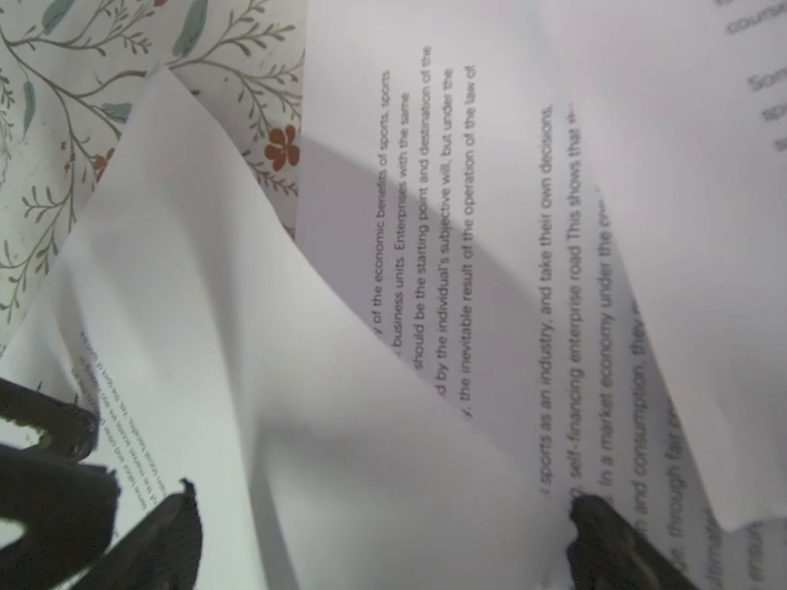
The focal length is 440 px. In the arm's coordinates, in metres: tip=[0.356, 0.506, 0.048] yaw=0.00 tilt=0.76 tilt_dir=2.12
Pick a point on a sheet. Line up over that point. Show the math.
Sheet: pixel (469, 230)
Spot straight below the gripper: (417, 492)
Gap right in the image ≈ 0.016 m
Gap up in the image ≈ 0.062 m
Image right, in the arm's axes = (cos(yaw), sin(yaw)) = (cos(0.00), sin(0.00)) = (1.000, 0.000)
Image up, in the arm's axes = (-sin(yaw), cos(yaw)) = (0.000, 1.000)
Move = gap right × image right + gap up × image up = 0.016 × (1.000, 0.000) + 0.062 × (0.000, 1.000) = (0.016, 0.062) m
Goal = tip + move = (0.356, 0.506) + (0.016, 0.062) = (0.372, 0.568) m
Distance to move = √(0.016² + 0.062²) = 0.064 m
Lined up to begin with (within 0.02 m)? 0.064 ≥ 0.02, so no
